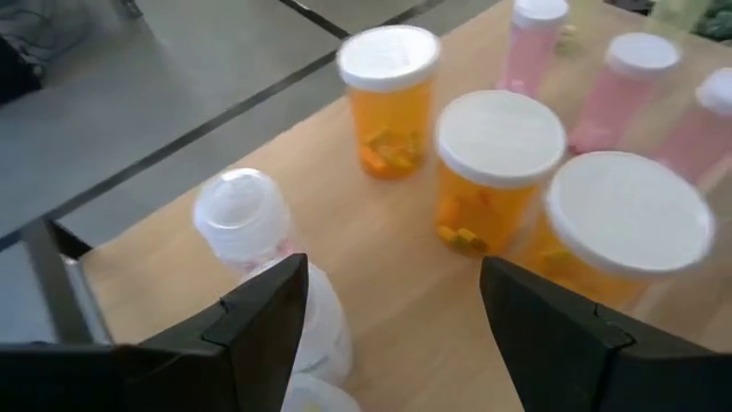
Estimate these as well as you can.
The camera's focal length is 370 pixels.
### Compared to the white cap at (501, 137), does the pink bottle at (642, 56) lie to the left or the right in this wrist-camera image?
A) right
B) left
A

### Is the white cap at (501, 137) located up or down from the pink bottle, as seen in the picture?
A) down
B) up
A

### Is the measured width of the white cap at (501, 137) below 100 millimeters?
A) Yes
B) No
A

